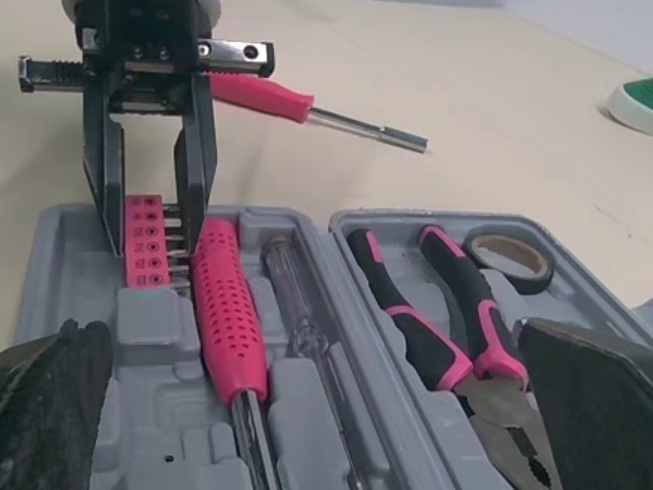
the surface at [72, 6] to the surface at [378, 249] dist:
16.4 centimeters
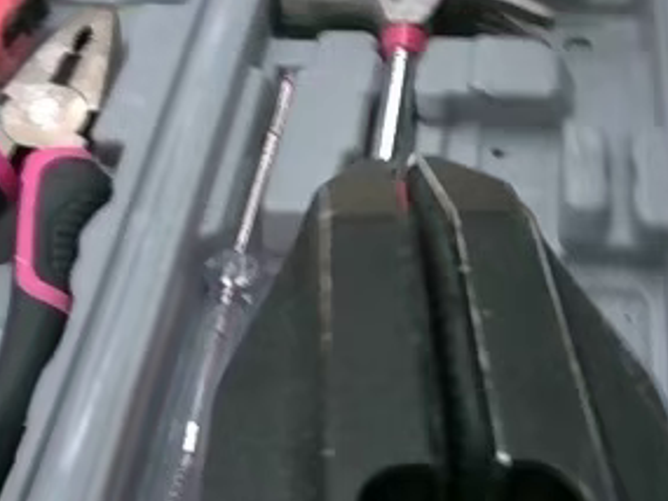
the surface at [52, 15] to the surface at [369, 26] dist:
9.4 centimeters
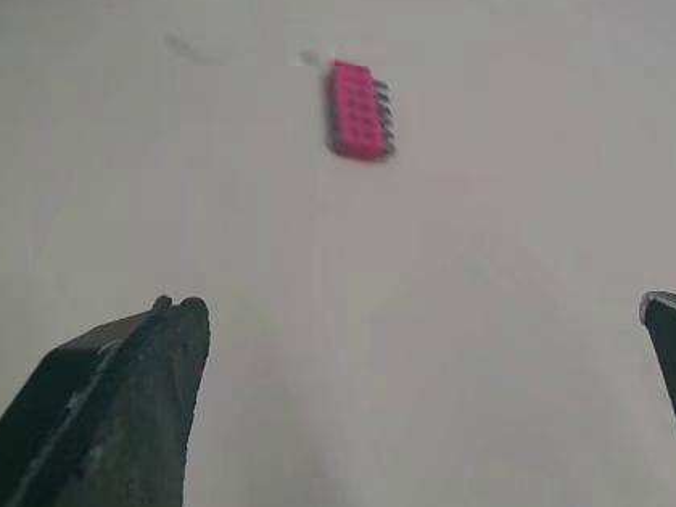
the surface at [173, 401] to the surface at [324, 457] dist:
7.3 centimeters
